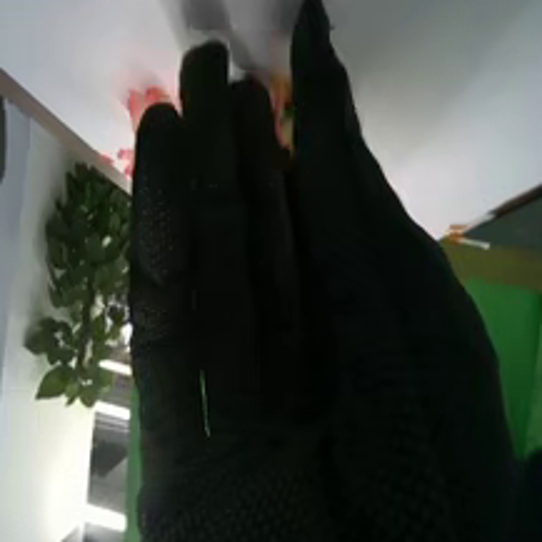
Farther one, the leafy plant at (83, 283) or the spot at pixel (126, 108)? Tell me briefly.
The leafy plant at (83, 283) sits farther back.
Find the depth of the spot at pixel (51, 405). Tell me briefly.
I'd estimate 8.6 ft.
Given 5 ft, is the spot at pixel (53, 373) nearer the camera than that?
No
